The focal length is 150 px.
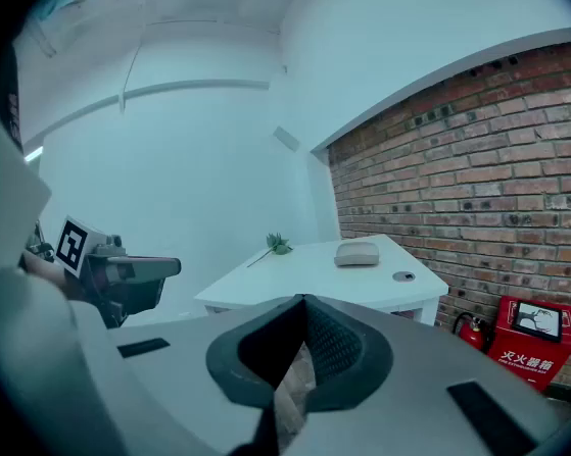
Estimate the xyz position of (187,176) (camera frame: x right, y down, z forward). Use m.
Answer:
(-0.682, -0.341, 0.952)

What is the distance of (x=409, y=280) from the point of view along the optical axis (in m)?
0.344

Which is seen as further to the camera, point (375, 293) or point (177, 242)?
point (177, 242)

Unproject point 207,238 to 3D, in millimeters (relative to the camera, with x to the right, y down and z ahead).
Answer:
(-532, 73, 1016)

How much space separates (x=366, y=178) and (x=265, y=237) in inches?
31.65

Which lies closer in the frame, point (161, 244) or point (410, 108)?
point (410, 108)

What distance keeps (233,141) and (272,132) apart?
1.048ft

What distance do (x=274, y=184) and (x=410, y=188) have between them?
35.13 inches

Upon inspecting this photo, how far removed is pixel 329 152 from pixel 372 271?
1005mm

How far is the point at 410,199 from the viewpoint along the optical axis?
24.43 inches

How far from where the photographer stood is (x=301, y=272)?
58.6cm

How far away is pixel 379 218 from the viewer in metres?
0.825

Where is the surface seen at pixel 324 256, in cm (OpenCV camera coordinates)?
(18.0, 13.6, 70.1)

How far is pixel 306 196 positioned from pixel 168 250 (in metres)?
1.075

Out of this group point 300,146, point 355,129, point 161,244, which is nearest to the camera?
point 355,129

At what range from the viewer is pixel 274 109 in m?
1.088

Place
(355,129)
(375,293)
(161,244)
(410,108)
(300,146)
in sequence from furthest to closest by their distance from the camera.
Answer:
(300,146) > (161,244) > (355,129) > (410,108) > (375,293)

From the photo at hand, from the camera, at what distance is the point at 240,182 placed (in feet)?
3.493

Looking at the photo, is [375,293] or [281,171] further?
[281,171]

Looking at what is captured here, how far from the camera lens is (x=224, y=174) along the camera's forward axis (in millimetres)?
1028

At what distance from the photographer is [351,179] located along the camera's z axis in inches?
38.10

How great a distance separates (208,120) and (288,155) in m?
0.680

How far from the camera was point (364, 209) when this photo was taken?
3.033 feet
